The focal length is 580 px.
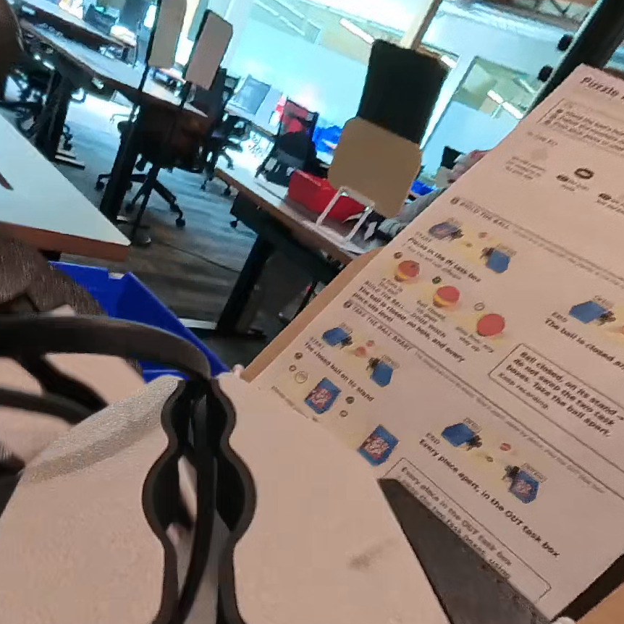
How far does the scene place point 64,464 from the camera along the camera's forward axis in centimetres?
8.9

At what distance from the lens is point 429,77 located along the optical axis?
6.403 feet

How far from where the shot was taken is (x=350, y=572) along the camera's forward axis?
0.08 meters

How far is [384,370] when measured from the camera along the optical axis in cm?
49.1

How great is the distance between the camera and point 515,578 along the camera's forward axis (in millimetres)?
392

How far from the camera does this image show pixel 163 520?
9.1cm

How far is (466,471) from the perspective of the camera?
0.43 meters

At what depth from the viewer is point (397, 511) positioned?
89 millimetres
